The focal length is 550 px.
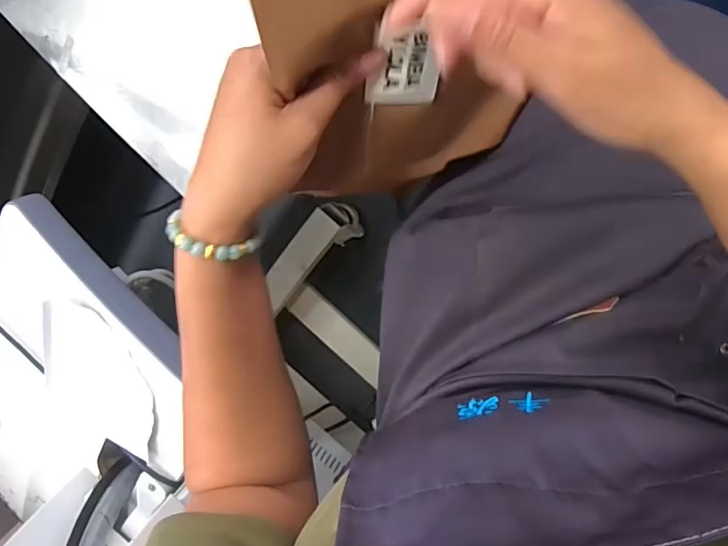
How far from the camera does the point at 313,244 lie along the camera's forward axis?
40.09 inches

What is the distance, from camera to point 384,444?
22.3 centimetres

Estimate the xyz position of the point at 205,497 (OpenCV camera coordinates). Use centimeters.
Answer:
(-10.8, 14.0, 32.6)

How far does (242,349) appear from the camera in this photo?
0.310 m

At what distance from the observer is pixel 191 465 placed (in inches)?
13.09

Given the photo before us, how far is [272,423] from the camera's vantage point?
334 mm

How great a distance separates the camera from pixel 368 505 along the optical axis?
0.615 feet

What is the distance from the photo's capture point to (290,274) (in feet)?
3.391

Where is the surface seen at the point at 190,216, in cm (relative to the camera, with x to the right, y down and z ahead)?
(-9.1, -3.2, 27.7)

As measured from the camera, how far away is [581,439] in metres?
0.193

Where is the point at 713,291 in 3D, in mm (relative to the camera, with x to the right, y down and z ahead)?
(222, 4, 301)

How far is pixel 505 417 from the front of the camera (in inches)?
8.07
